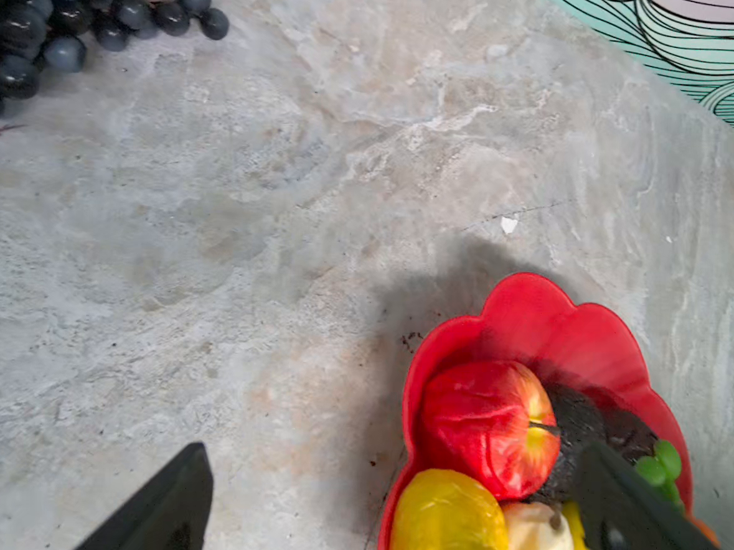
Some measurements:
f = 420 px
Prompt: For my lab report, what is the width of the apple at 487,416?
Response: About 71 mm across.

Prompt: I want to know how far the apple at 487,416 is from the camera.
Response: Around 220 mm.

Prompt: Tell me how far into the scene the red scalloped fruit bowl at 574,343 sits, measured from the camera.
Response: Approximately 319 mm.

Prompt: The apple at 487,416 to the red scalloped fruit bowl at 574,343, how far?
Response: It comes to 134 mm.

